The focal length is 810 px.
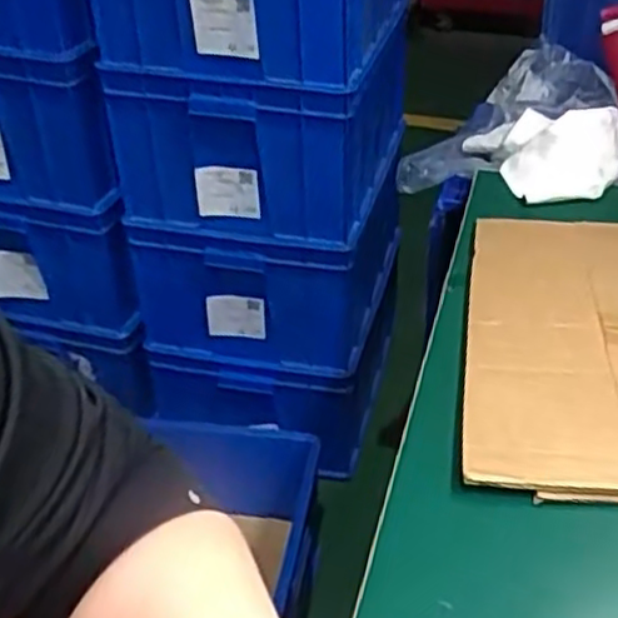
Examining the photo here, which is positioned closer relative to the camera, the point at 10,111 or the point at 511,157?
the point at 511,157

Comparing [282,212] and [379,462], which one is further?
[379,462]

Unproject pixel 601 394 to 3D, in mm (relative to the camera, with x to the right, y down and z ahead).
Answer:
(246, 72, 664)

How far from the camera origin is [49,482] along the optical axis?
34.2cm

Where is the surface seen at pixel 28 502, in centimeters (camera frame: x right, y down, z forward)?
(-10.3, 7.1, 33.5)

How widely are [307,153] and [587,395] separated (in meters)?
0.727

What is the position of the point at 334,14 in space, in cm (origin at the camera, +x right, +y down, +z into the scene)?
(3.6, -42.7, 113.1)

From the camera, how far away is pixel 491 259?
2.701ft

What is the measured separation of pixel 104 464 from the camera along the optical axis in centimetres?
35.8

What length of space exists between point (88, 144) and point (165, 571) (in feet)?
3.800

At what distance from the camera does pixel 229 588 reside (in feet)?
1.094

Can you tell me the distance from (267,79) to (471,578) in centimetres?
83.9

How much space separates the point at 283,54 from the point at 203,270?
1.456 ft

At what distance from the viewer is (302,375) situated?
1.562 meters

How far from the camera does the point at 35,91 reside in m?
1.346

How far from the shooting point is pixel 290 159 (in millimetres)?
1289

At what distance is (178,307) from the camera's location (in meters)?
1.520

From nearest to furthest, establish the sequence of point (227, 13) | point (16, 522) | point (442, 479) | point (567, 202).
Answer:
point (16, 522)
point (442, 479)
point (567, 202)
point (227, 13)

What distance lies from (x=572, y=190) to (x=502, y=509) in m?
0.457

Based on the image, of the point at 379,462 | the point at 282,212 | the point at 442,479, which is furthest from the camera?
the point at 379,462

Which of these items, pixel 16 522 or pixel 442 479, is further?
pixel 442 479

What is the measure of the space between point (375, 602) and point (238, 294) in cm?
96.3

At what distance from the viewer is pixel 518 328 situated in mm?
730
